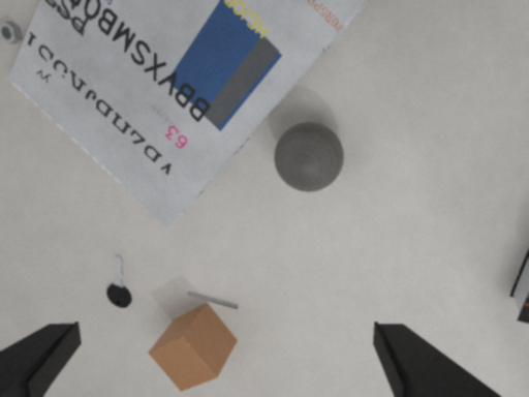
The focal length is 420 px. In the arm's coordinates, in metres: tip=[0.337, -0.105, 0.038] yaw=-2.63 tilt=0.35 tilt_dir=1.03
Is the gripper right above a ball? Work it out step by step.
Ball: at (309, 156)
Going straight down, the gripper lands at: (314, 184)
Error right in the image ~ -0.003 m
Error up in the image ~ 0.017 m
Image right, in the arm's axes = (cos(yaw), sin(yaw)) = (cos(-2.63), sin(-2.63)) = (-0.872, -0.490)
Image up, in the arm's axes = (-sin(yaw), cos(yaw)) = (0.490, -0.872)
Move = error right * image right + error up * image up = -0.003 * (-0.872, -0.490) + 0.017 * (0.490, -0.872) = (0.011, -0.013) m
Target = tip + move = (0.337, -0.105) + (0.011, -0.013) = (0.348, -0.118) m
Length of the move = sqrt(0.011**2 + (-0.013)**2) = 0.017 m
Lined up (within 0.02 m)? 0.017 < 0.02, so yes
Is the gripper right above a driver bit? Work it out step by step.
Driver bit: at (213, 300)
Going straight down, the gripper lands at: (314, 184)
Error right in the image ~ -0.083 m
Error up in the image ~ -0.122 m
Image right, in the arm's axes = (cos(yaw), sin(yaw)) = (cos(-2.63), sin(-2.63)) = (-0.872, -0.490)
Image up, in the arm's axes = (-sin(yaw), cos(yaw)) = (0.490, -0.872)
Move = error right * image right + error up * image up = -0.083 * (-0.872, -0.490) + (-0.122) * (0.490, -0.872) = (0.013, 0.147) m
Target = tip + move = (0.337, -0.105) + (0.013, 0.147) = (0.350, 0.042) m
Length of the move = sqrt(0.013**2 + 0.147**2) = 0.148 m
Lined up (within 0.02 m)? 0.148 >= 0.02, so no
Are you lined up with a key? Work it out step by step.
Key: at (118, 287)
Going straight down, the gripper lands at: (314, 184)
Error right in the image ~ -0.173 m
Error up in the image ~ -0.130 m
Image right, in the arm's axes = (cos(yaw), sin(yaw)) = (cos(-2.63), sin(-2.63)) = (-0.872, -0.490)
Image up, in the arm's axes = (-sin(yaw), cos(yaw)) = (0.490, -0.872)
Move = error right * image right + error up * image up = -0.173 * (-0.872, -0.490) + (-0.130) * (0.490, -0.872) = (0.087, 0.198) m
Target = tip + move = (0.337, -0.105) + (0.087, 0.198) = (0.424, 0.093) m
Length of the move = sqrt(0.087**2 + 0.198**2) = 0.216 m
Lined up (within 0.02 m)? 0.216 >= 0.02, so no
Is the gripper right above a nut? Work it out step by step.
Nut: at (6, 33)
Going straight down, the gripper lands at: (314, 184)
Error right in the image ~ -0.229 m
Error up in the image ~ 0.072 m
Image right, in the arm's axes = (cos(yaw), sin(yaw)) = (cos(-2.63), sin(-2.63)) = (-0.872, -0.490)
Image up, in the arm's axes = (-sin(yaw), cos(yaw)) = (0.490, -0.872)
Move = error right * image right + error up * image up = -0.229 * (-0.872, -0.490) + 0.072 * (0.490, -0.872) = (0.235, 0.049) m
Target = tip + move = (0.337, -0.105) + (0.235, 0.049) = (0.572, -0.056) m
Length of the move = sqrt(0.235**2 + 0.049**2) = 0.240 m
Lined up (within 0.02 m)? 0.240 >= 0.02, so no
